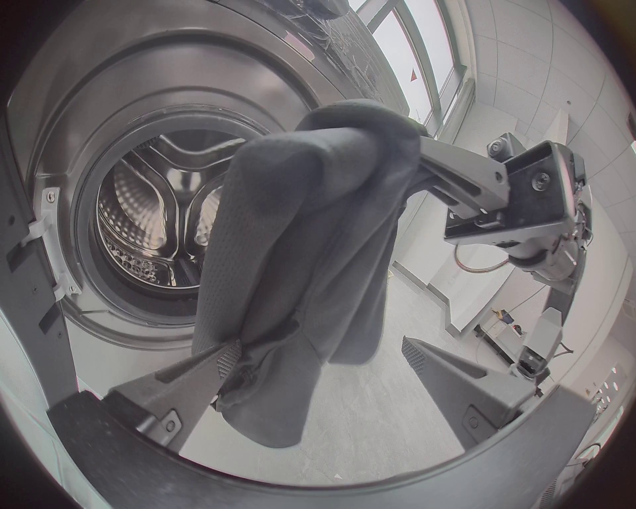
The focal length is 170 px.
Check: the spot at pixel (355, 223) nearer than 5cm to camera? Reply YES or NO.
NO

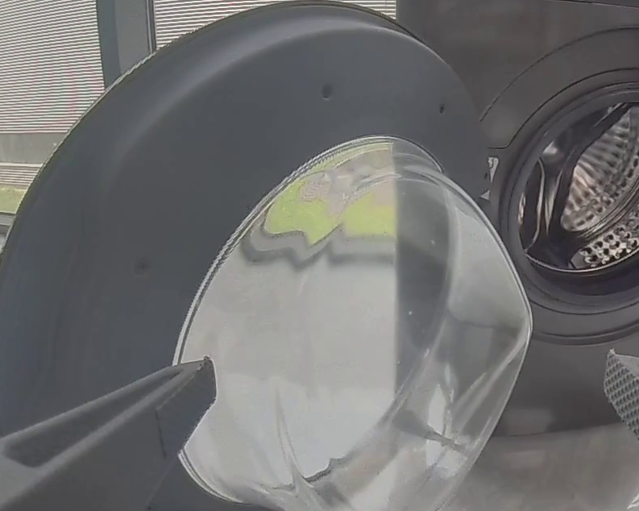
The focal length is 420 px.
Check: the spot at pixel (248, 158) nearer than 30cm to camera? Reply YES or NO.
YES

